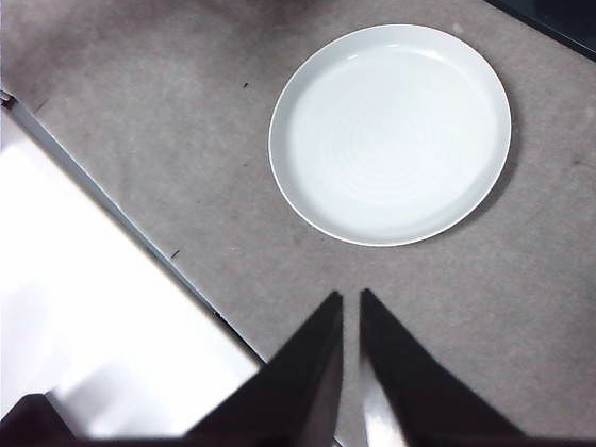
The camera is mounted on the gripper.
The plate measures 185 millimeters across.
